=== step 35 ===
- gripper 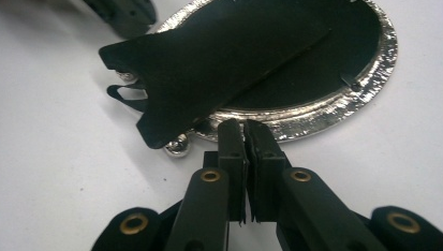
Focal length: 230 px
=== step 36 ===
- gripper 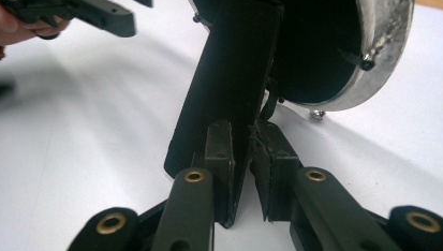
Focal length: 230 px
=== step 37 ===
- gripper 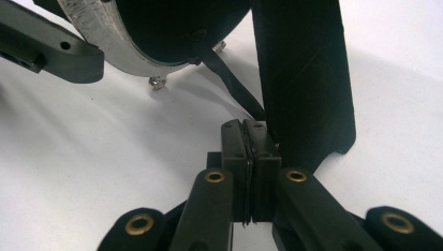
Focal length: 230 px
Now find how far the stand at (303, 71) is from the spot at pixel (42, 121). 155 millimetres.
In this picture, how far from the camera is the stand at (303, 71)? 91 millimetres.
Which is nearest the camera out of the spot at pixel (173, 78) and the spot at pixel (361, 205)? The spot at pixel (361, 205).
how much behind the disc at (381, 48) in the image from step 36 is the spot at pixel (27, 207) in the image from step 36 79 millimetres.
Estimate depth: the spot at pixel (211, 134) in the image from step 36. 88 millimetres.
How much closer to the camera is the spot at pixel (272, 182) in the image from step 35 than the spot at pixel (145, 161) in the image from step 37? 57 millimetres.
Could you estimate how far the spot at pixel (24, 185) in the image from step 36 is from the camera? 189 millimetres.
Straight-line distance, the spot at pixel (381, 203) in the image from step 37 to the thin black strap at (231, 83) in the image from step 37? 102 millimetres.
